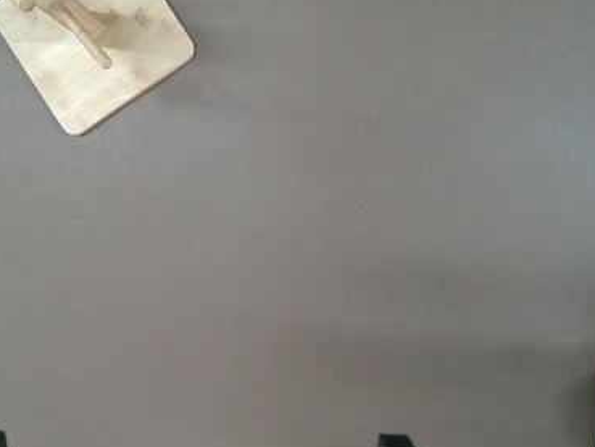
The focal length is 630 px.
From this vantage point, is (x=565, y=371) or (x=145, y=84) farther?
(x=565, y=371)

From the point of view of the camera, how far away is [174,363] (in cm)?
66.1

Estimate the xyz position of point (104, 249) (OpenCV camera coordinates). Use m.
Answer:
(-0.207, 0.027, 0.650)

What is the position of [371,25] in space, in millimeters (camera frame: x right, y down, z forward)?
(74, -201, 646)

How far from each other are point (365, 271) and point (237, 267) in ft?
0.436

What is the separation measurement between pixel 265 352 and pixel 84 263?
215mm

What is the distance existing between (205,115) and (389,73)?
0.631 ft

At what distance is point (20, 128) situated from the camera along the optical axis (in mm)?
639

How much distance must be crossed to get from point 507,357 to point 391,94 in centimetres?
29.8

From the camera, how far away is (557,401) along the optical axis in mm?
678

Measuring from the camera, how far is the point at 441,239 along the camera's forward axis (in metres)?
0.663

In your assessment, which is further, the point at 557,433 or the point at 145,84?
the point at 557,433

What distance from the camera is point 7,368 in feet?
2.146

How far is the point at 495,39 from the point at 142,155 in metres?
0.377

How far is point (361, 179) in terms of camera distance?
0.656m

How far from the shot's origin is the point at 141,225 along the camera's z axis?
0.650 m

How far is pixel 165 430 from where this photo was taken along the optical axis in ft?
2.183

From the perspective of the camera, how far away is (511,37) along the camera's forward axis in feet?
2.138

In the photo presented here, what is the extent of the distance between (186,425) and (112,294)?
0.163 m

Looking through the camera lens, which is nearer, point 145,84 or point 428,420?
point 145,84

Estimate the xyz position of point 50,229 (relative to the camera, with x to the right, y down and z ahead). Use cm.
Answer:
(-26.5, 0.7, 64.7)
